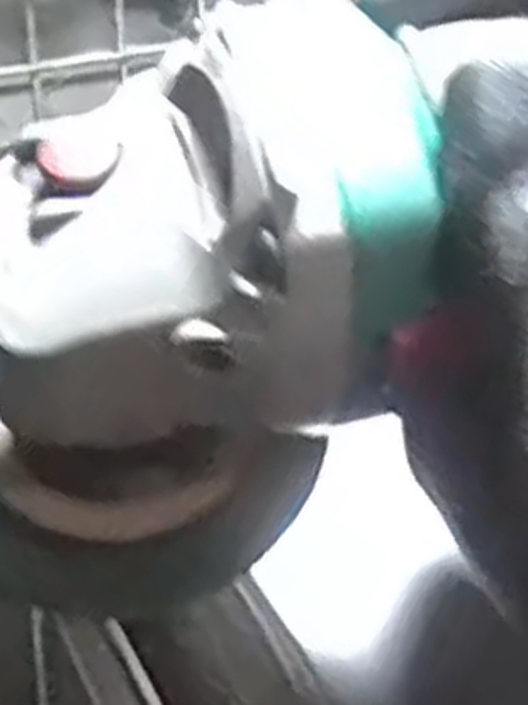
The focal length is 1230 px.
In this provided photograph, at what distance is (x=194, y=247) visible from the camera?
21.5 centimetres

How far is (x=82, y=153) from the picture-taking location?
0.772 ft

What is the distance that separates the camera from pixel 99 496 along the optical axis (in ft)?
0.877

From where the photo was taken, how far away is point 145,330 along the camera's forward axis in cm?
21.5

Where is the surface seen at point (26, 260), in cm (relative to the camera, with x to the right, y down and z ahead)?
(-4.3, -1.7, 22.6)

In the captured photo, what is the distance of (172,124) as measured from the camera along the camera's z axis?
231 millimetres

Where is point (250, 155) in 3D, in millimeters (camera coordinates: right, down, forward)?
(-2, -33, 208)

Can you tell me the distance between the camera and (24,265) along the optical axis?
8.86 inches

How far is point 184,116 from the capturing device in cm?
23.2

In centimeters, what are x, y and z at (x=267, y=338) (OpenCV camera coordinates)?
(0.1, -0.2, 21.0)

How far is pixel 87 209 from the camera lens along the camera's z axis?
8.89 inches

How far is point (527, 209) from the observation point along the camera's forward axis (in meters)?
0.200

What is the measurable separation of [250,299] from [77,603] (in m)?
0.090
